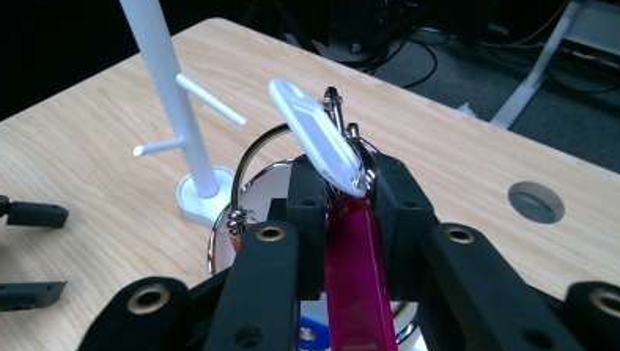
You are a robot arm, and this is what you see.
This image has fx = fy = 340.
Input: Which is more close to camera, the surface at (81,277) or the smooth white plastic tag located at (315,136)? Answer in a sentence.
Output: Measured from the camera, the closer of the surface at (81,277) and the smooth white plastic tag located at (315,136) is the smooth white plastic tag located at (315,136).
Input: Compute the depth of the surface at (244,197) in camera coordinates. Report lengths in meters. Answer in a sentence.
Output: The surface at (244,197) lies at roughly 0.224 meters from the camera.
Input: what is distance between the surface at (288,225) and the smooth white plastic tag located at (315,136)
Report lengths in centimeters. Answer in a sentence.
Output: Measured in 3D, the distance from the surface at (288,225) to the smooth white plastic tag located at (315,136) is 3.3 centimeters.
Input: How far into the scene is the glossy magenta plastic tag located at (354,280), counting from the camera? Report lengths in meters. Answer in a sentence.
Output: The depth of the glossy magenta plastic tag located at (354,280) is 0.083 meters.
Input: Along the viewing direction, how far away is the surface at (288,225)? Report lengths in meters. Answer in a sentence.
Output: The distance from the camera to the surface at (288,225) is 0.075 meters.
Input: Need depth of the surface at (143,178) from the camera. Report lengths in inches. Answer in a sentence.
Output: The surface at (143,178) lies at roughly 13.9 inches from the camera.
